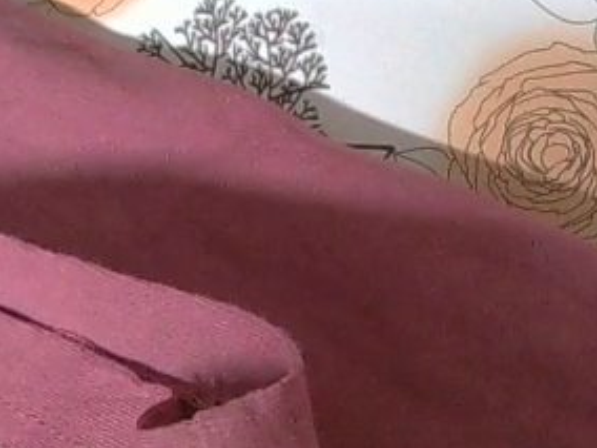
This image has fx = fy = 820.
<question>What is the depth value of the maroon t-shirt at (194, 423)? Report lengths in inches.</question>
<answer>4.2</answer>
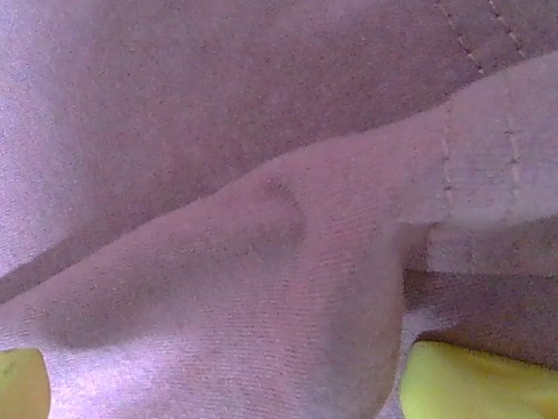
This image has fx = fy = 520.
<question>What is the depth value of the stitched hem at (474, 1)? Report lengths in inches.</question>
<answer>3.2</answer>
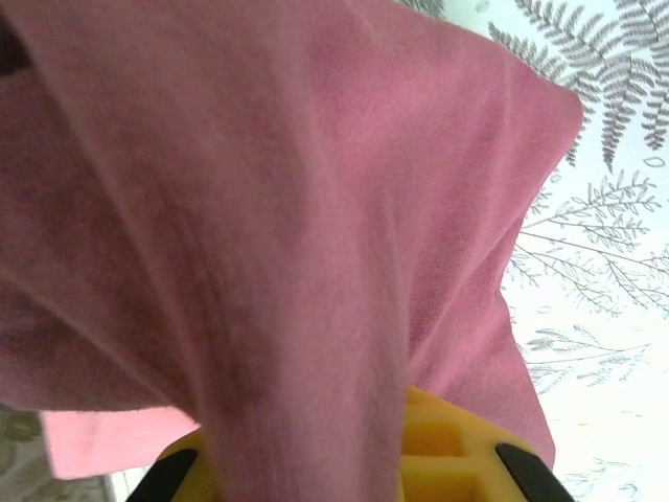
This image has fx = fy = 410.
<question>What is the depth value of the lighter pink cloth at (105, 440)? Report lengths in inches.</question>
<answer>8.7</answer>
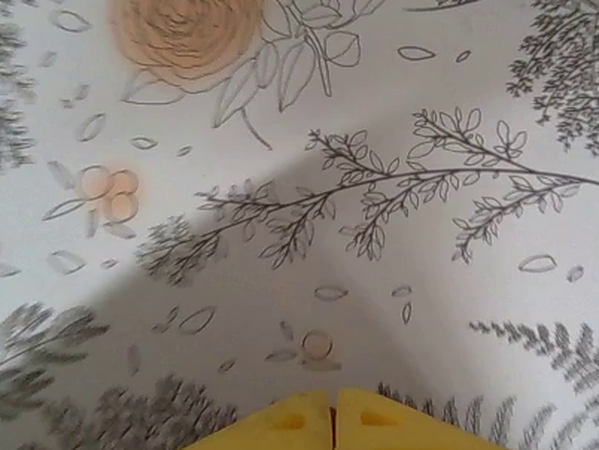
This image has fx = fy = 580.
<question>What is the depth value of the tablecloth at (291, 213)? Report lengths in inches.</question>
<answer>5.8</answer>
